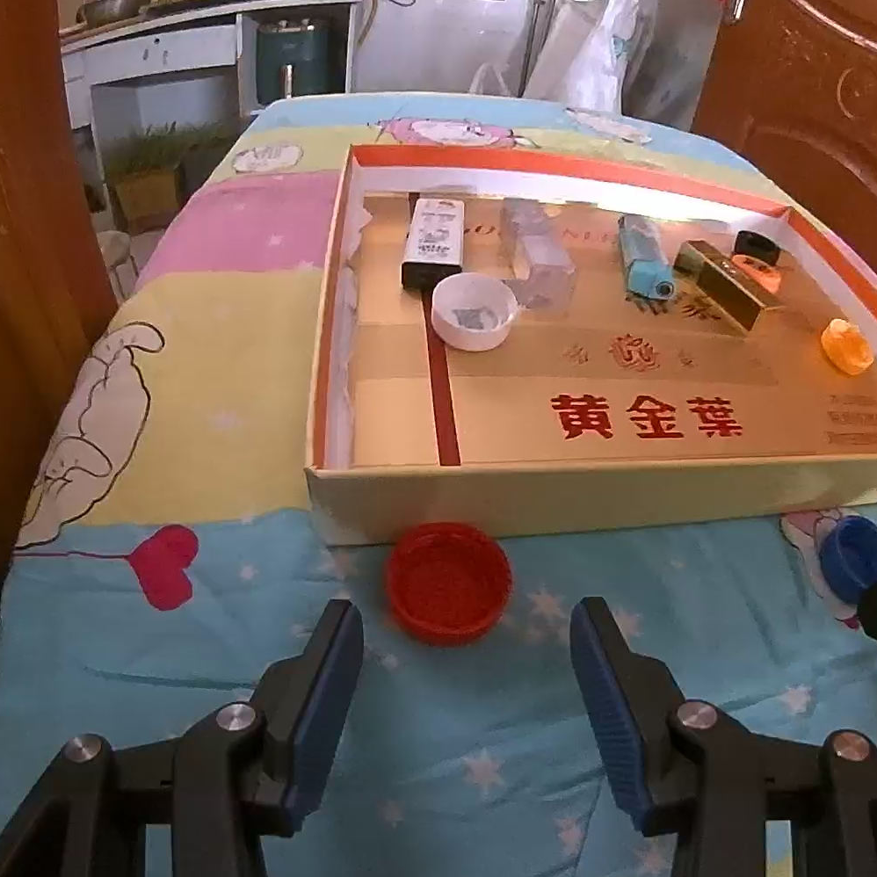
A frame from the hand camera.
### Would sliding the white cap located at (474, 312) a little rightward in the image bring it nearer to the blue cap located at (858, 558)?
yes

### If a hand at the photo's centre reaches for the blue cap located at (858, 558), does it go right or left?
right

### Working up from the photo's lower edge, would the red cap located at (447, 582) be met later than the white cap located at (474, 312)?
no

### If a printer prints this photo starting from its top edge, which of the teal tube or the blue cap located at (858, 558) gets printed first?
the teal tube

